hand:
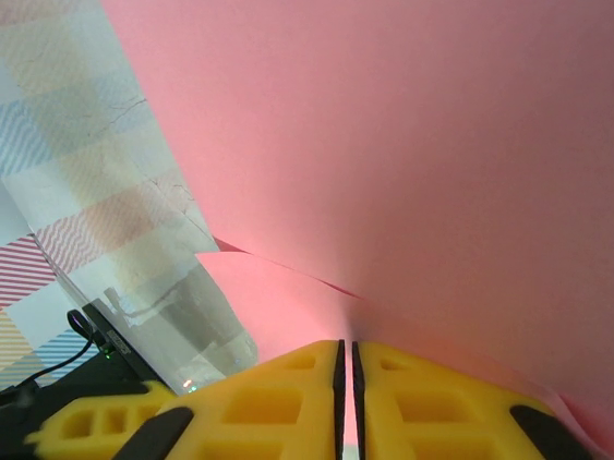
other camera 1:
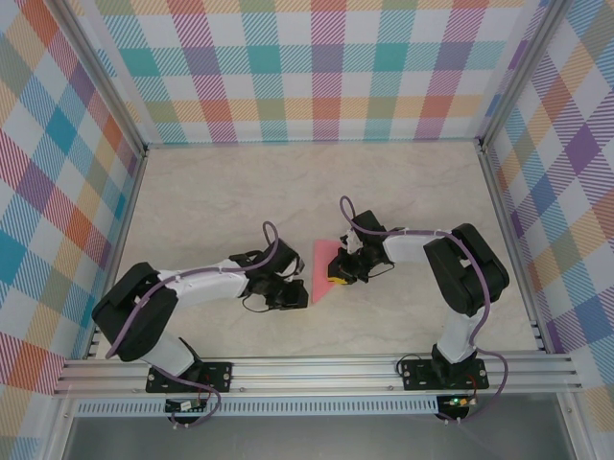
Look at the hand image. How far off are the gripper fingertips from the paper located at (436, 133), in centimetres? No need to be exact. 6 cm.
